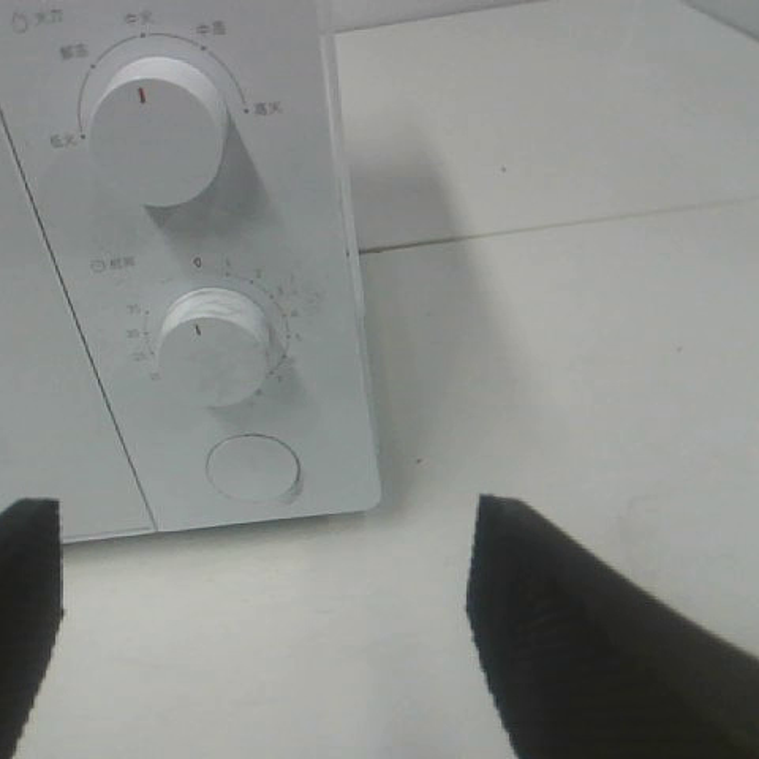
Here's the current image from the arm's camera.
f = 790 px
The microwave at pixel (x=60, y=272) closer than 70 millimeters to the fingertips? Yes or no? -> No.
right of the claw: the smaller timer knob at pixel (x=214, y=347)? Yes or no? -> No.
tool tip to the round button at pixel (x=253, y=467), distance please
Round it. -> The round button at pixel (x=253, y=467) sits 0.18 meters from the gripper's fingertips.
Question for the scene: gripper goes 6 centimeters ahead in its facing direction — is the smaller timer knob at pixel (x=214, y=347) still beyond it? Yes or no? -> Yes.
